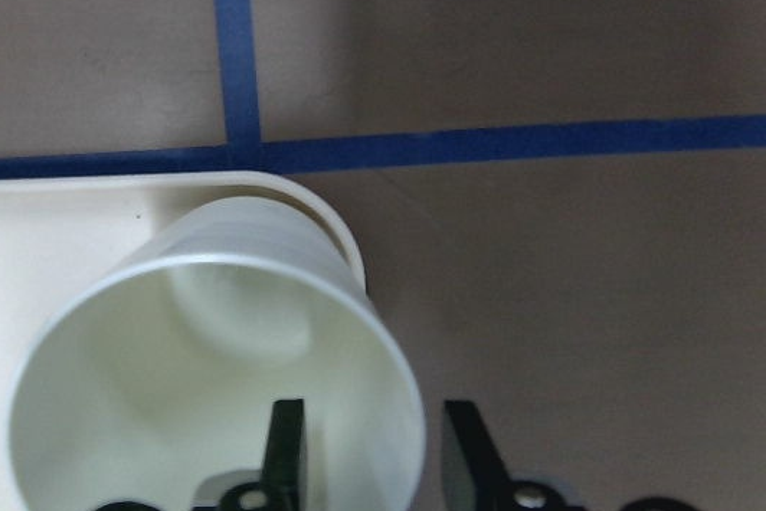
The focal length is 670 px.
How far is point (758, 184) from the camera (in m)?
0.20
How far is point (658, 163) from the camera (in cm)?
20.2
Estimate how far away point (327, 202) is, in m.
0.20
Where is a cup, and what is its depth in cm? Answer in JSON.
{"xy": [147, 387], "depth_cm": 18.2}
